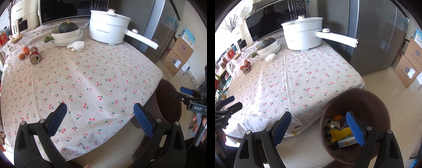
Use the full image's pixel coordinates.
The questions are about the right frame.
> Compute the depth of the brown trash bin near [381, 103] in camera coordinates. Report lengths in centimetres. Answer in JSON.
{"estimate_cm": 22.6}
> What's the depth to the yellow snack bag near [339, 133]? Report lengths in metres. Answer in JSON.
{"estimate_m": 0.352}
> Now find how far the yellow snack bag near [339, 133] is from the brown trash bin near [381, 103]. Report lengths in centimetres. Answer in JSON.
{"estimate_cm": 24.7}
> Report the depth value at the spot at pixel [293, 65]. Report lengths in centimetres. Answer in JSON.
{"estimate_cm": 32.1}
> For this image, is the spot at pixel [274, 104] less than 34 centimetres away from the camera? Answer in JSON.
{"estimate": true}
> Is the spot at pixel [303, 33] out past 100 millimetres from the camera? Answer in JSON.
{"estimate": true}
